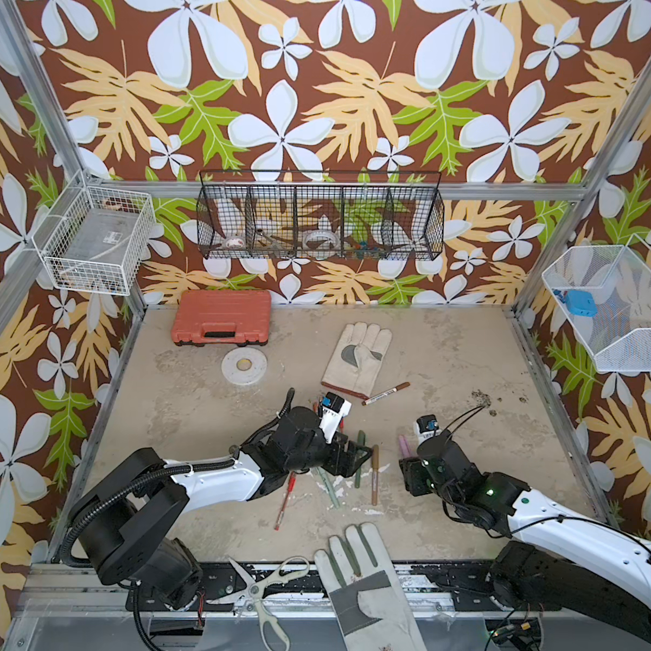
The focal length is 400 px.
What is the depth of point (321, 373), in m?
1.07
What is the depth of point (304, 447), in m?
0.69
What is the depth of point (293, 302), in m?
1.26
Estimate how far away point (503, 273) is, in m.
1.17
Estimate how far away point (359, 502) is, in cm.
86.4
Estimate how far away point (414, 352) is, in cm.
111.8
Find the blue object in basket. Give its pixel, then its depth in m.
(579, 302), 0.872 m
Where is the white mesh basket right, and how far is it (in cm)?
(631, 313), 82.7 cm
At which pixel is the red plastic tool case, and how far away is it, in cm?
(204, 317), 116.0 cm
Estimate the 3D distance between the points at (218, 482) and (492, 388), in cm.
79.4
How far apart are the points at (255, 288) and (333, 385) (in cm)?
39.8
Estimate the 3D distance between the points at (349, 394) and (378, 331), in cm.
22.9
